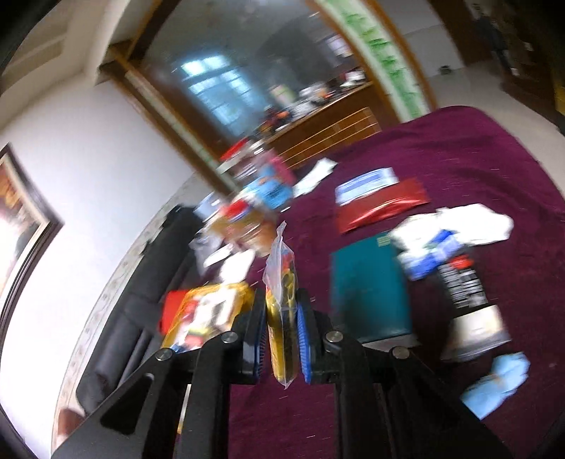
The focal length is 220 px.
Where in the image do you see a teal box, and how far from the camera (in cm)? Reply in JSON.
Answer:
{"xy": [369, 286], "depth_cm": 22.2}

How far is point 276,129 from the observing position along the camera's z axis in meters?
1.239

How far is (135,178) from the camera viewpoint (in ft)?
4.640

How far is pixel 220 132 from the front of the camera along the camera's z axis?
1563mm

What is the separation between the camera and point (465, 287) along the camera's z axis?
0.172m

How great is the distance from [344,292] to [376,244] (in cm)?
7.3

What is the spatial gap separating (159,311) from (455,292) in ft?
4.630

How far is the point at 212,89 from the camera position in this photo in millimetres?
1255

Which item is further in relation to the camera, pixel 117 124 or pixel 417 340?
pixel 117 124

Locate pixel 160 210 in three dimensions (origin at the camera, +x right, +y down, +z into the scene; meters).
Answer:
(-0.990, -0.226, 1.577)

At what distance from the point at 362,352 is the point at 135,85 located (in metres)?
2.250

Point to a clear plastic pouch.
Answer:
(281,282)

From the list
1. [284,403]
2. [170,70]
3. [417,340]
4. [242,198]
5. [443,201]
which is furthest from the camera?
[170,70]

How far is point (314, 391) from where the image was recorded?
0.722ft

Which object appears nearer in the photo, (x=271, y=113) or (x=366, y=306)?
(x=366, y=306)

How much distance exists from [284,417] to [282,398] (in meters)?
0.029

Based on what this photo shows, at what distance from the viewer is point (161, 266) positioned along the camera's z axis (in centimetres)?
129.0

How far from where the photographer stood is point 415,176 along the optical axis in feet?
1.174

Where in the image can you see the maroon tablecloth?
[459, 148]

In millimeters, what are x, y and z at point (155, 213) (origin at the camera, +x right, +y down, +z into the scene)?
(-1018, -200, 1539)
